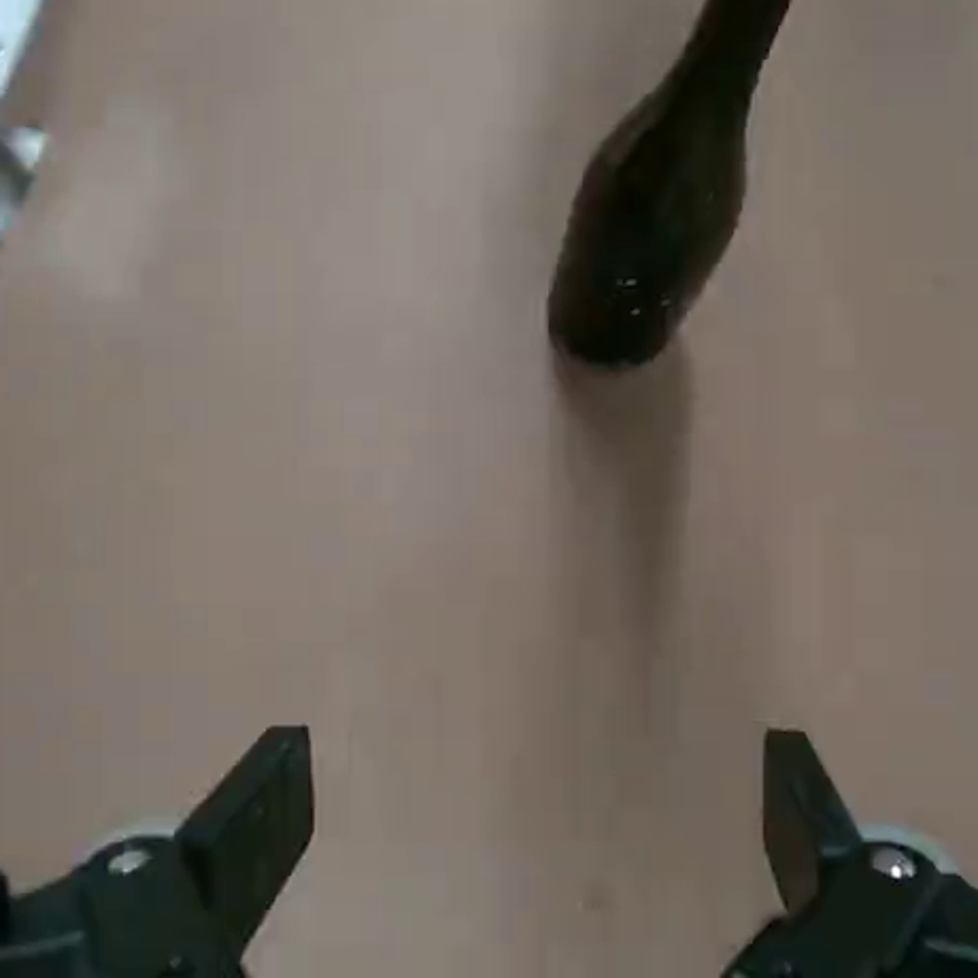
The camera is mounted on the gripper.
To center the gripper's aim on the bottle, which vertical direction in the camera picture? Tell me briefly. Shift up.
Relative to the hand, does the bottle fall on the left or right? Tell me briefly. right
How far is the bottle beyond where the jaws currently end, along the gripper axis? A rough figure will do. Tell me briefly. Roughly 10 inches.
